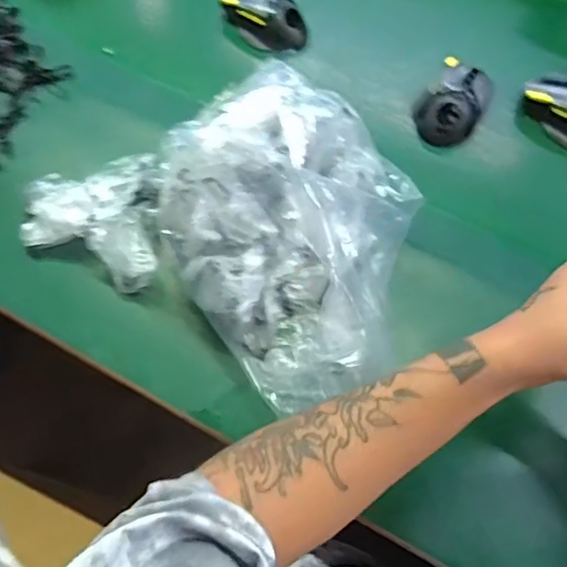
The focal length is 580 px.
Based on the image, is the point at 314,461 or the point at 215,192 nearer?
the point at 314,461

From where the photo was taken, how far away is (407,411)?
384mm

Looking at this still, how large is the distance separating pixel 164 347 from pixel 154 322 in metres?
0.026

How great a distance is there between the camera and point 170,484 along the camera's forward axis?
0.372 m

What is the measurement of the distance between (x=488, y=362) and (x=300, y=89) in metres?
0.278

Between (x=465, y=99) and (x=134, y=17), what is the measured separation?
73.1cm

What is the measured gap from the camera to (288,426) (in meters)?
0.398

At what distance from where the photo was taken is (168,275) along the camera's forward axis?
1.797 ft

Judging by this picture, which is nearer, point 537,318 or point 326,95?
point 537,318

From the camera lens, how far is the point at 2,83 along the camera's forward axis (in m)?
0.638

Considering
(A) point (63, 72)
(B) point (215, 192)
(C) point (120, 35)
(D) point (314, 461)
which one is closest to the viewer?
(D) point (314, 461)

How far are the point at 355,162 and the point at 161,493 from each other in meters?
0.328

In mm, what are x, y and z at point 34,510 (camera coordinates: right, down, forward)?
(-303, 276, 708)

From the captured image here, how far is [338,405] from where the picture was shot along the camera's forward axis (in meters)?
0.397

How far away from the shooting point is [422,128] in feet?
2.100

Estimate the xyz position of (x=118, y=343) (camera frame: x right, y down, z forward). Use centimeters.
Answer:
(-15.4, 5.6, 54.4)

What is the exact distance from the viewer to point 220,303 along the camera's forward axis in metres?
0.491

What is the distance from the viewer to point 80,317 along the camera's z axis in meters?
0.552

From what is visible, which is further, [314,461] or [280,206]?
[280,206]

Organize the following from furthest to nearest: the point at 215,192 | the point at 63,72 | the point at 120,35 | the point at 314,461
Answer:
1. the point at 120,35
2. the point at 63,72
3. the point at 215,192
4. the point at 314,461

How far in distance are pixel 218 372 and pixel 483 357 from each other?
24.0 cm

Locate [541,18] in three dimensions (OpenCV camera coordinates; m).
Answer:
(0.355, -0.363, 0.800)

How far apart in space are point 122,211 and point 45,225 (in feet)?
0.245
